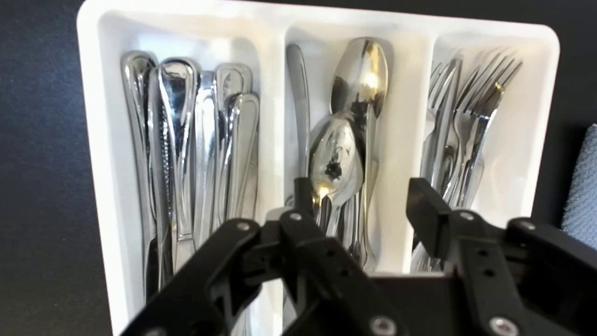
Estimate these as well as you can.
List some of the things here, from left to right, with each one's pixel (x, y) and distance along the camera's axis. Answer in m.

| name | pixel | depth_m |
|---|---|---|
| silver spoon | [178, 78] | 0.205 |
| white cutlery tray | [211, 33] | 0.201 |
| silver spoon | [336, 174] | 0.247 |
| silver spoon | [360, 82] | 0.229 |
| silver fork | [441, 77] | 0.252 |
| silver fork | [449, 164] | 0.276 |
| silver fork | [463, 121] | 0.269 |
| silver fork | [477, 107] | 0.266 |

